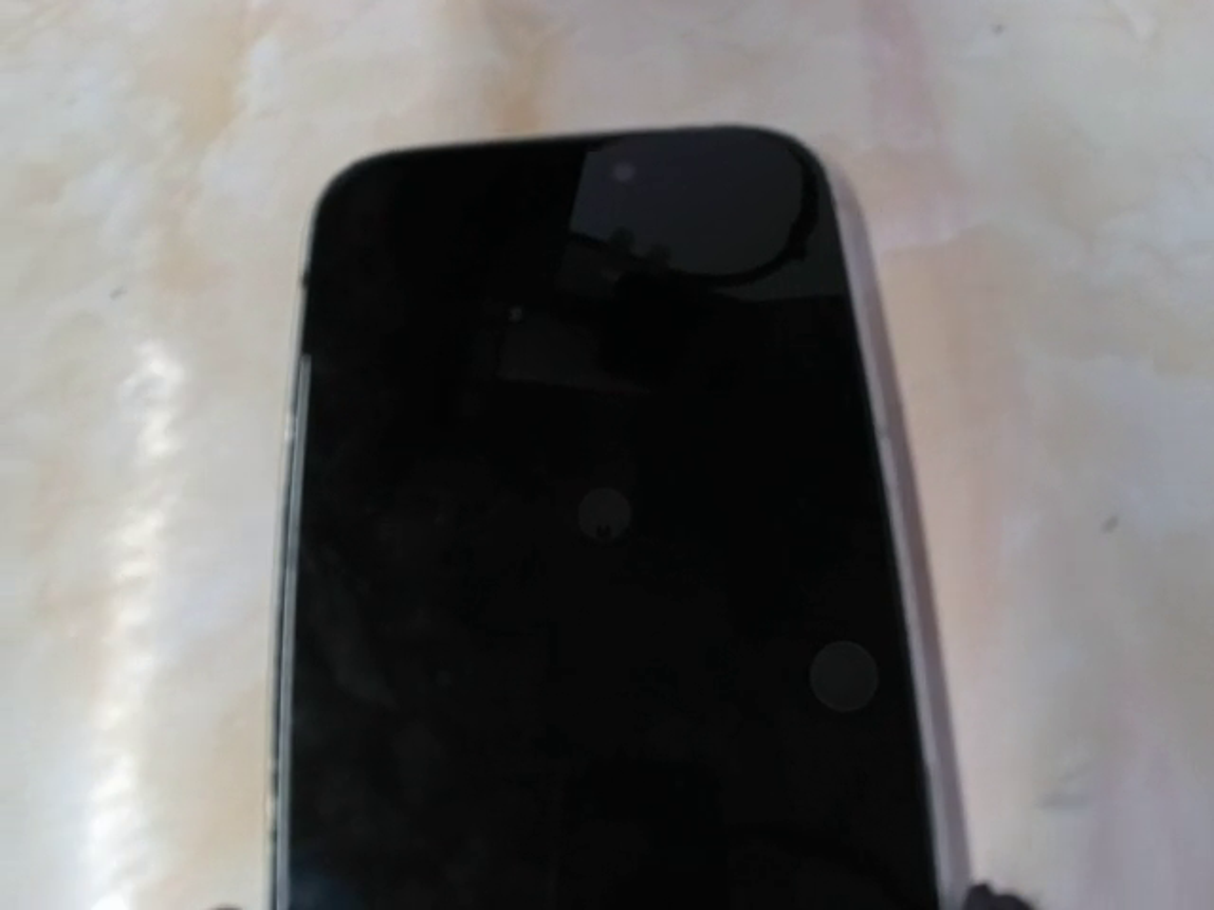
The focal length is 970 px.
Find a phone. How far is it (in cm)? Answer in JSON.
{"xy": [609, 658], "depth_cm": 10.0}
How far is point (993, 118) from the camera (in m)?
0.14
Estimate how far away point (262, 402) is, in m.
0.12
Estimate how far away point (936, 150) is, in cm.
14.0
